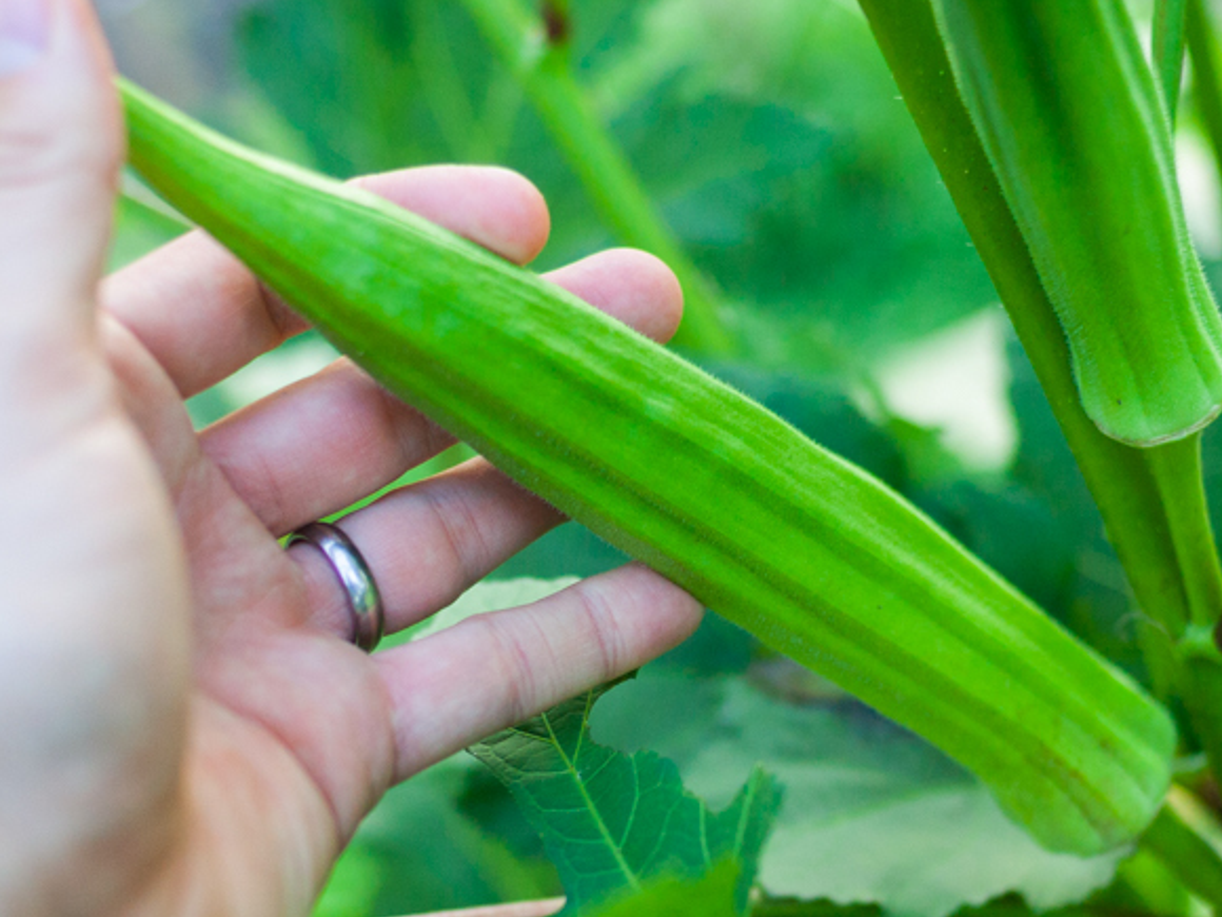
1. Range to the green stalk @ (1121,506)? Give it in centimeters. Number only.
29.2
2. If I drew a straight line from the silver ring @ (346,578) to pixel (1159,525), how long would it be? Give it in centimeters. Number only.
12.8
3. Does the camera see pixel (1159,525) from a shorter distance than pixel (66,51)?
no
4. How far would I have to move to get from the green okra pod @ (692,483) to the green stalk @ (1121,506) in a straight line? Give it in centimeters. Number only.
6.7
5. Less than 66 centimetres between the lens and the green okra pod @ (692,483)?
yes
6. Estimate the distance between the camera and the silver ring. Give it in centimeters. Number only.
30.4
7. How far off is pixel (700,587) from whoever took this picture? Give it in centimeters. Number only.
29.3
